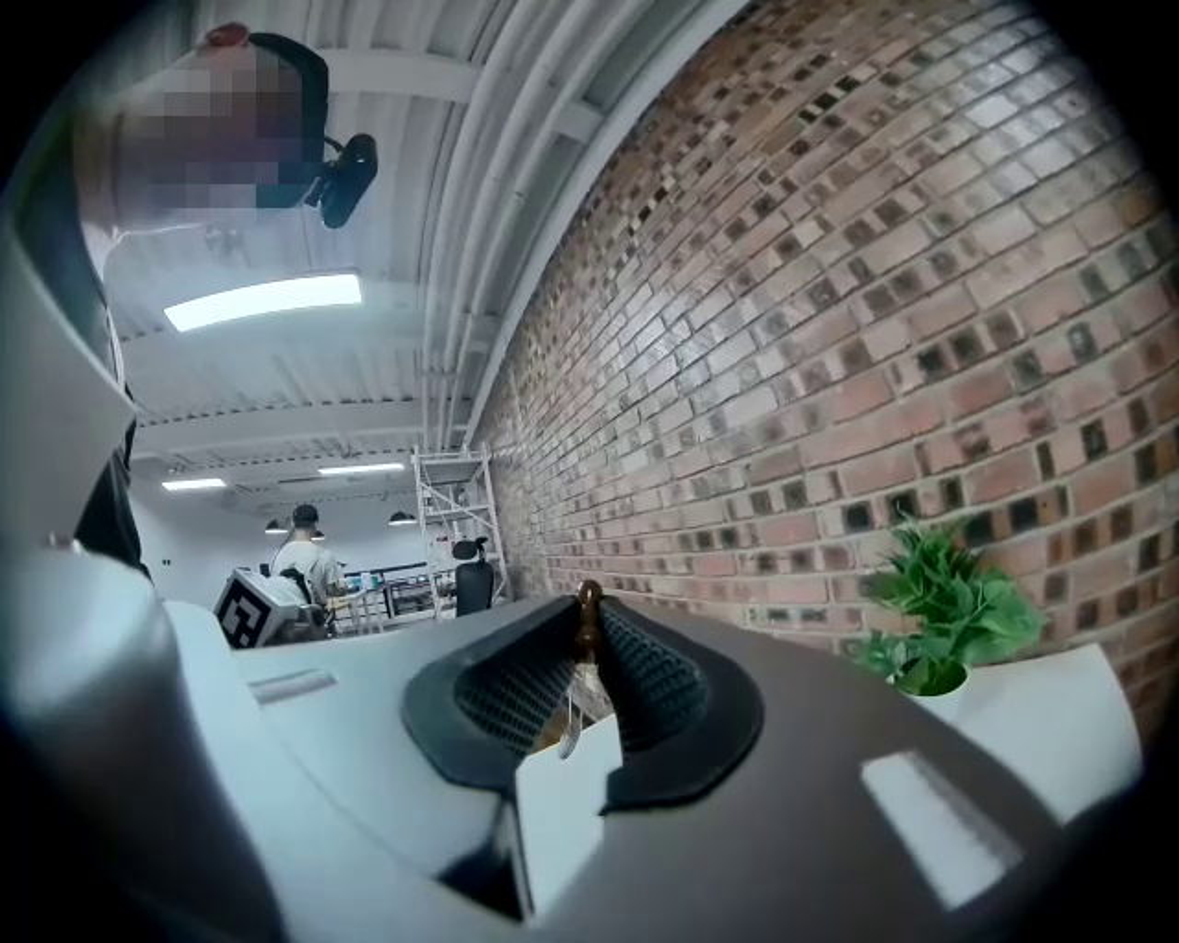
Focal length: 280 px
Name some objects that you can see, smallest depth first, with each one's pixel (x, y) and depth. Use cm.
- black office chair: [474, 579]; 164.1 cm
- metal scaffold: [481, 483]; 242.4 cm

